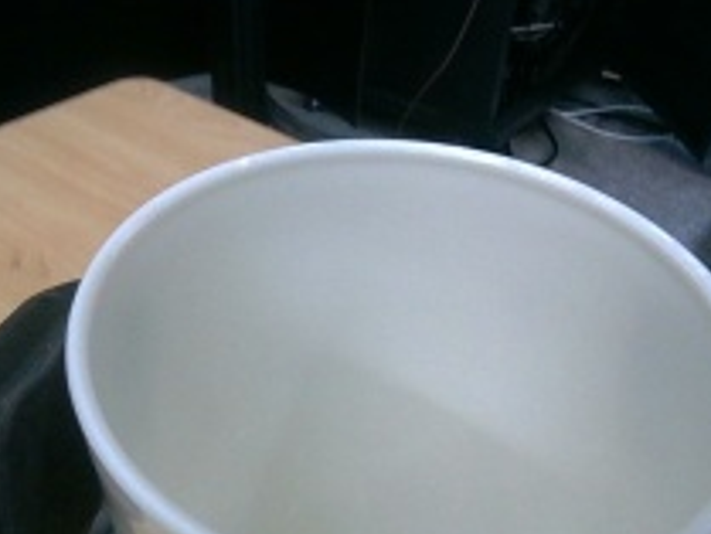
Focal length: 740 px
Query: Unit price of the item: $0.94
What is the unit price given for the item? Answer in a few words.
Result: $0.94
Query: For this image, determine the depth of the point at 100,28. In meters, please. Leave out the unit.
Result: 1.20
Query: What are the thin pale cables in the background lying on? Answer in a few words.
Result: The grey floor
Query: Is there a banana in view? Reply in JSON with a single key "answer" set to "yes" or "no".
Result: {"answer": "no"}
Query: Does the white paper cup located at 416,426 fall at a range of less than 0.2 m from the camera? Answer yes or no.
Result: yes
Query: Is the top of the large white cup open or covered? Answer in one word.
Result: Open
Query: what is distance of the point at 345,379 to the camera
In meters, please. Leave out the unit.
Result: 0.13
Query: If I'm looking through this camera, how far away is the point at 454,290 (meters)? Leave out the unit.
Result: 0.12
